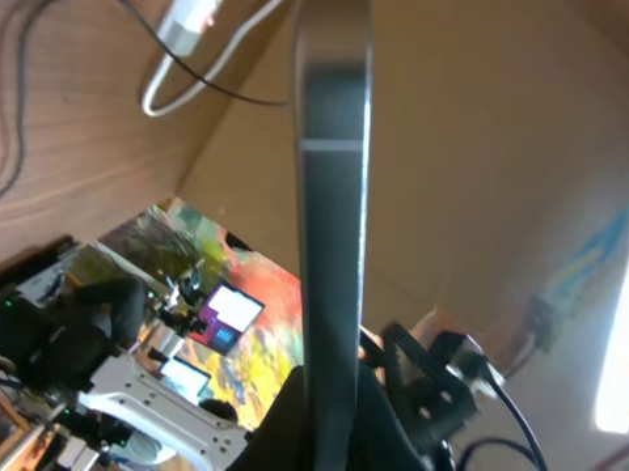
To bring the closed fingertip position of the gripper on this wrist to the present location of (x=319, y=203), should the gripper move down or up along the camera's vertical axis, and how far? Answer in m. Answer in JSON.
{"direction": "up", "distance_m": 0.038}

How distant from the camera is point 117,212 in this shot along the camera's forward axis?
739 mm

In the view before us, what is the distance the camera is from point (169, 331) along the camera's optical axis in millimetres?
2236

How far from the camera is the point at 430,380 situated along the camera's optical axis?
1.024 ft

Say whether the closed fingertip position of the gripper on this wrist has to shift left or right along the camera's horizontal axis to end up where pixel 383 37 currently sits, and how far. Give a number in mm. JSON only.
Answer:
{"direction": "right", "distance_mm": 128}

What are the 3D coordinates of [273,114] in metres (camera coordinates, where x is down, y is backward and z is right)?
(-0.253, -0.894, -0.085)

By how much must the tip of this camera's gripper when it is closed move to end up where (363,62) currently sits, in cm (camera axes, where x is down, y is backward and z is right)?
(-5.3, 5.0, 0.2)

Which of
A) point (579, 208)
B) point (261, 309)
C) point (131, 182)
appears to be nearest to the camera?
point (131, 182)

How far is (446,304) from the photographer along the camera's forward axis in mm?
967

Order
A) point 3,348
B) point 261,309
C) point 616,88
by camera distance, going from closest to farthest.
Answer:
point 3,348
point 616,88
point 261,309

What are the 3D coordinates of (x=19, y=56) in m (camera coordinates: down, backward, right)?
(-0.132, -0.321, -0.218)

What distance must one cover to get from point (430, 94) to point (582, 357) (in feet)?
7.48

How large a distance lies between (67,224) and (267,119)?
0.45 meters

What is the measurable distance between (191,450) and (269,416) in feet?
1.60

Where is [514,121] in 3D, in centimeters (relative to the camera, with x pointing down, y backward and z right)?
(-22.3, -80.7, 39.0)

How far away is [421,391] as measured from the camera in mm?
305

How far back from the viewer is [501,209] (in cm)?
87.1

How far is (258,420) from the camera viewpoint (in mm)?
3220

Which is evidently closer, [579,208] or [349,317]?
[349,317]

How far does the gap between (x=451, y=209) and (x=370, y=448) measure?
2.887 feet

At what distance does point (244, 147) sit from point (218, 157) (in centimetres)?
6.8

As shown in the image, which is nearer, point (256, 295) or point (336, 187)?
point (336, 187)

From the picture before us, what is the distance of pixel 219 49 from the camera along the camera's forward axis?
0.65 meters

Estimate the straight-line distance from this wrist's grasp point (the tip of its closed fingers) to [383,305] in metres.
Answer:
0.93

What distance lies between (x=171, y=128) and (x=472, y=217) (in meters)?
0.61

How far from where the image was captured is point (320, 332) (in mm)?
62

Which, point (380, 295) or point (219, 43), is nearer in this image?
point (219, 43)
